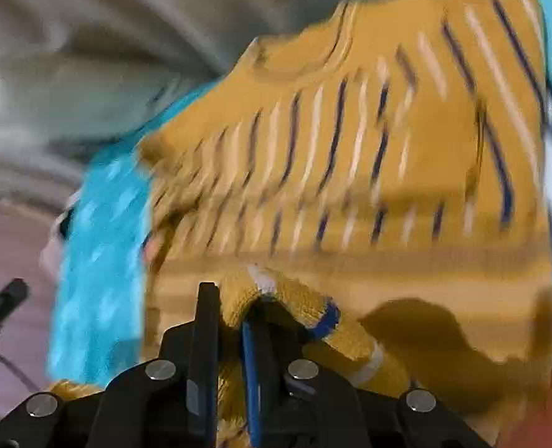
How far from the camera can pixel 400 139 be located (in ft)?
0.83

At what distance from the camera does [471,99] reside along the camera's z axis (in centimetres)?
21.9

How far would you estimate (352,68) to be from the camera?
303 mm

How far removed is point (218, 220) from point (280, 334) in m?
0.29

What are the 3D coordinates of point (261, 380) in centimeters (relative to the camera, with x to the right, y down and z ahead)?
(-0.2, 3.6, 8.3)

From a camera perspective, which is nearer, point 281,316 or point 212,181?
point 281,316

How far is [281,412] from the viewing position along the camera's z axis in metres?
0.08

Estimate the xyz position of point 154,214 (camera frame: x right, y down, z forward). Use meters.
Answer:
(-0.147, -0.010, 0.449)

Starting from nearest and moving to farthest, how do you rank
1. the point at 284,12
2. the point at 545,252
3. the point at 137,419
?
1. the point at 137,419
2. the point at 545,252
3. the point at 284,12

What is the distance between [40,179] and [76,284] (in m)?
1.00

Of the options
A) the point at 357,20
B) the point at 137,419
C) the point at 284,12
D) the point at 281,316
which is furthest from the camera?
the point at 284,12

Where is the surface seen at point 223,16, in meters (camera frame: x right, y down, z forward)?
(-0.056, -0.243, 0.398)

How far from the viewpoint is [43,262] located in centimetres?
181.8

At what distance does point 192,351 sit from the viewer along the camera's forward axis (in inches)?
3.54

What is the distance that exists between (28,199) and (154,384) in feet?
5.82

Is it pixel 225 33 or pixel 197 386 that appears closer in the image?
pixel 197 386

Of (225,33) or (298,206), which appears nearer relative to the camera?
(298,206)

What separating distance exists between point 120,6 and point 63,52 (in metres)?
0.14

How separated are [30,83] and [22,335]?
1850 mm

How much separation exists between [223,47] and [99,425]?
0.48 metres

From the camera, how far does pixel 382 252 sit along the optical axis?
24.7cm

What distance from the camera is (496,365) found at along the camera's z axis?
0.18 metres

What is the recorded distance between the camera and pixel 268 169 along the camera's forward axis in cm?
34.5
